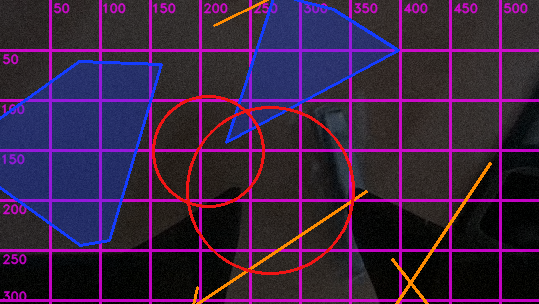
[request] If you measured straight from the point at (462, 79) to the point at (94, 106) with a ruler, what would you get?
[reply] 17cm
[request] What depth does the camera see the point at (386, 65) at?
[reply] 12cm
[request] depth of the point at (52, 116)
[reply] 9cm
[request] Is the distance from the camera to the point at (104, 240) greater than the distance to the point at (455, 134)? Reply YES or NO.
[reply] NO
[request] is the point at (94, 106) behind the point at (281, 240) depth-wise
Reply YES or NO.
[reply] NO
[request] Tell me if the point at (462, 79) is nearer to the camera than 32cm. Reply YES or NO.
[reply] YES
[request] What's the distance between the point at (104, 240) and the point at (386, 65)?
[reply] 14cm
